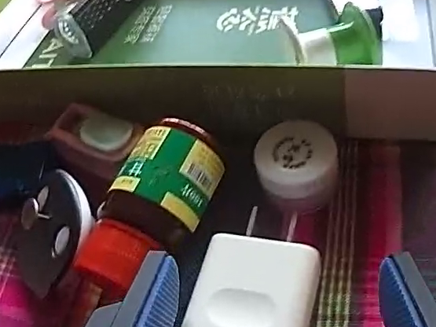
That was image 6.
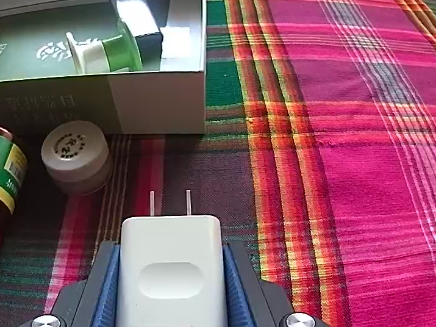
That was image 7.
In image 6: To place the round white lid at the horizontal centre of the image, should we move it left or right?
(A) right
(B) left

B

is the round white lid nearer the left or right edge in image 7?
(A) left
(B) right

A

